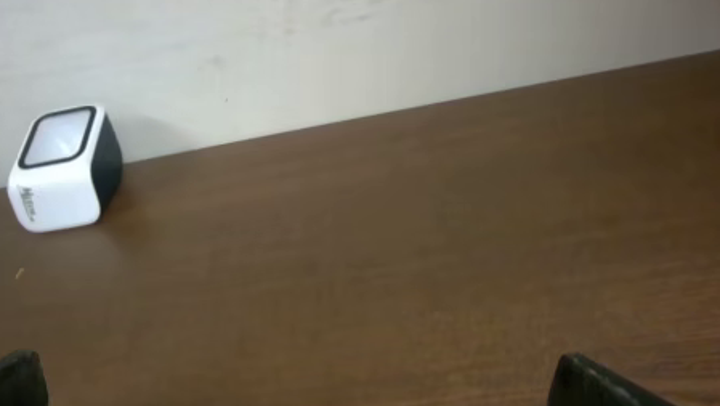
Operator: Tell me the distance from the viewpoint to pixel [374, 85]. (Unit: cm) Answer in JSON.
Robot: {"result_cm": 60.8}
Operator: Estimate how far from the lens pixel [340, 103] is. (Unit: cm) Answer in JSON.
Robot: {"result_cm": 61.5}
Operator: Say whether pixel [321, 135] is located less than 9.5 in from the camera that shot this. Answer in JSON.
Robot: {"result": false}
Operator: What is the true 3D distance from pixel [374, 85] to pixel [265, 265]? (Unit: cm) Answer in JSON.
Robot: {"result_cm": 28.7}
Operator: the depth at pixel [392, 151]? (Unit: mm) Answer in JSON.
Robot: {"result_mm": 544}
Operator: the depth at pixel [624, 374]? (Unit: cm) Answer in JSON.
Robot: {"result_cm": 29.2}
